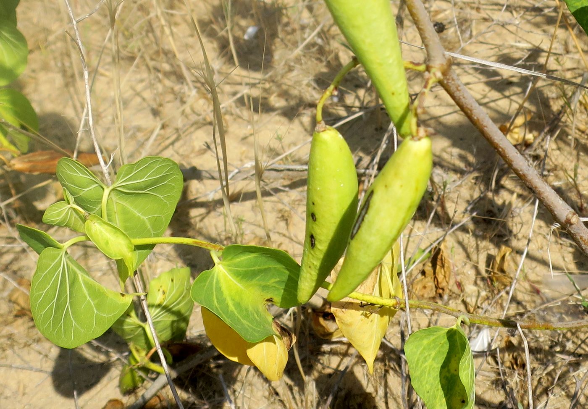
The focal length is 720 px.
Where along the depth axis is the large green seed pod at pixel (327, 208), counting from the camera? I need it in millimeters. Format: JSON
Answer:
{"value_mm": 256}
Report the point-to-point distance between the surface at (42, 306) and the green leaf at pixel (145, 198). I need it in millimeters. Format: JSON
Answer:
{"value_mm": 70}
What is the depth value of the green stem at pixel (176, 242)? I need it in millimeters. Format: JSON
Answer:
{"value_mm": 321}
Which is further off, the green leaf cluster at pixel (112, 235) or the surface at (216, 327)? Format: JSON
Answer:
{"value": "surface at (216, 327)"}
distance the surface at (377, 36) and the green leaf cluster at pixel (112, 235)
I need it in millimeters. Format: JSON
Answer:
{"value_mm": 152}
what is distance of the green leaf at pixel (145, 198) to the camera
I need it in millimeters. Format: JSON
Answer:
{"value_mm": 357}
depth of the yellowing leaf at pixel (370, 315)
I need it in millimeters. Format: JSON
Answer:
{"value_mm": 359}
